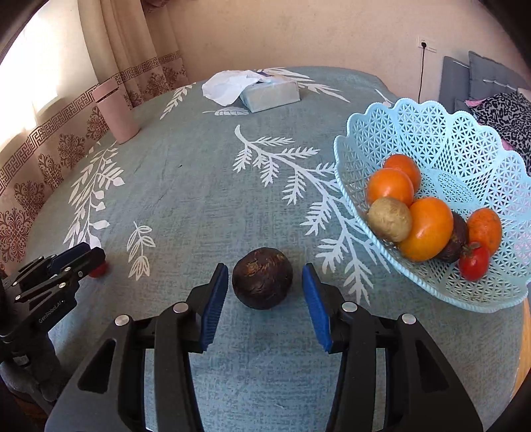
Input: Give me the width of the big dark fruit located at [262, 276], please.
Output: About 3.6 cm
Input: Work out how far the big dark fruit located at [262, 276] is from the camera's viewpoint.
Output: About 10.5 cm
